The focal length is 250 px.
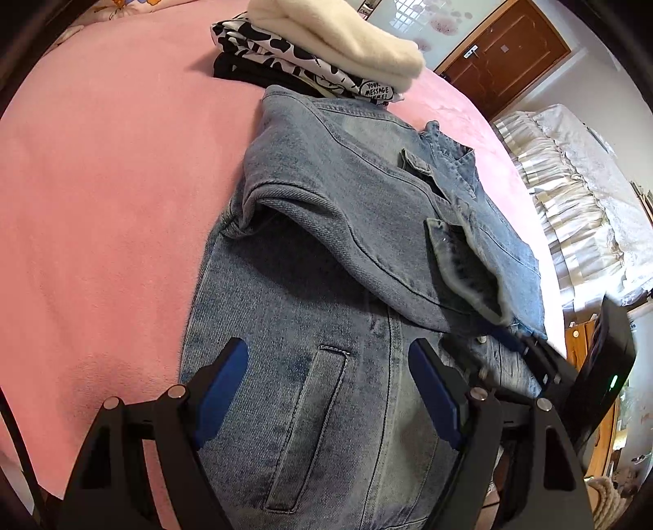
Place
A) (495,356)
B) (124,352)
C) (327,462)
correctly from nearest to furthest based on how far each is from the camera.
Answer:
(124,352), (327,462), (495,356)

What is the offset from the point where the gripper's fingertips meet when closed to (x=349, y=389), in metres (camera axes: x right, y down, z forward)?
(0.018, 0.044, 0.032)

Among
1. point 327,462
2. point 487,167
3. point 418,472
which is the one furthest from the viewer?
point 487,167

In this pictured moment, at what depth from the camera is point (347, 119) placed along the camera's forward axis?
27.6 cm

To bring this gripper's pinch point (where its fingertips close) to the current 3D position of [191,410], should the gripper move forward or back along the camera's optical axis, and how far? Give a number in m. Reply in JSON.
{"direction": "back", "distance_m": 0.073}

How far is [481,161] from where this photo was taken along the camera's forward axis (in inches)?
20.29

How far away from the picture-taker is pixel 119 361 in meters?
0.106

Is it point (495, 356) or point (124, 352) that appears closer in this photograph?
point (124, 352)

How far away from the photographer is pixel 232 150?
0.201 metres

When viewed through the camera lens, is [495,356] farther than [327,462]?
Yes

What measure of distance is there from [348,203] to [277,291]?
0.096 meters

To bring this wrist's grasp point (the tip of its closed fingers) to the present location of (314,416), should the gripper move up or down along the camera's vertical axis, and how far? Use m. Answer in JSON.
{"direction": "down", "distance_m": 0.056}

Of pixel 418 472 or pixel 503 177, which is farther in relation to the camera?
pixel 503 177

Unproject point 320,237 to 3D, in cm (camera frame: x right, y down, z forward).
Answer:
(-0.2, -2.4, 15.2)

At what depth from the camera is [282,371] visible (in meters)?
0.150

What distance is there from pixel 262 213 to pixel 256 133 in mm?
117

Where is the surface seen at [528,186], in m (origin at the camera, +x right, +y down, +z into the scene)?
(1.180, -0.525, 1.024)

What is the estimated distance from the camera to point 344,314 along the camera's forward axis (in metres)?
0.184

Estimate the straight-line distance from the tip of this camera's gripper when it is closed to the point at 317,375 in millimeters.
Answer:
41

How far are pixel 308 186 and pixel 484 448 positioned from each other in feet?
0.501

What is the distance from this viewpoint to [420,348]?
0.310 feet

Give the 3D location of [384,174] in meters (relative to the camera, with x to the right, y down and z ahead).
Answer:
(0.065, -0.111, 0.252)

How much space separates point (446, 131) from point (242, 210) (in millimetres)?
558

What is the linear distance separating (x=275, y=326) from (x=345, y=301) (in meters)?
0.058

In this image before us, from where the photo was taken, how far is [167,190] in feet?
0.521

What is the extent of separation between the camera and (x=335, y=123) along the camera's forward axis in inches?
10.11

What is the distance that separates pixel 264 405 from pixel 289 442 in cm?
3.0
